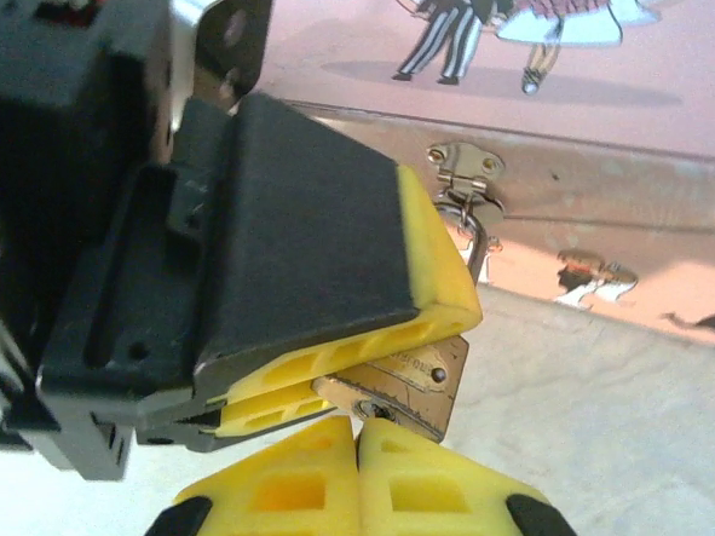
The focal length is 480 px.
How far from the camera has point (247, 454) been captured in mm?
183

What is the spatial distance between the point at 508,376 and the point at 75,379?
15.1cm

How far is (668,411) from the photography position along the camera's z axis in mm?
160

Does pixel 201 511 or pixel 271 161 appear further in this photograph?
pixel 271 161

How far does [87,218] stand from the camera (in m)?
0.068

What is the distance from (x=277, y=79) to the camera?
0.162 meters

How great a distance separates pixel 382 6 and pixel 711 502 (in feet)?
0.641

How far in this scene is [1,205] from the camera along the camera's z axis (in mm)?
55

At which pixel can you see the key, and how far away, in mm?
(381, 405), 98 mm

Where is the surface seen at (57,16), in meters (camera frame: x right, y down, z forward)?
(-0.041, -0.034, 0.063)

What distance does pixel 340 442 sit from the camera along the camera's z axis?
8.0 cm

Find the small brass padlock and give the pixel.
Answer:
(436,367)

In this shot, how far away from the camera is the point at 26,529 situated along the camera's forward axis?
0.187m

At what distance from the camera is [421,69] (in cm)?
14.9

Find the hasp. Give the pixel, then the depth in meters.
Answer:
(460, 174), 0.140 meters

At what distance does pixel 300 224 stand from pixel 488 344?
0.127 meters

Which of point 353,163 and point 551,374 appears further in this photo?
point 551,374

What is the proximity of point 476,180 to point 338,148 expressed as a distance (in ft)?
0.194

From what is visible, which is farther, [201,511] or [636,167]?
[636,167]

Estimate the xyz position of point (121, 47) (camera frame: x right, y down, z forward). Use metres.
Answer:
(-0.035, -0.032, 0.069)
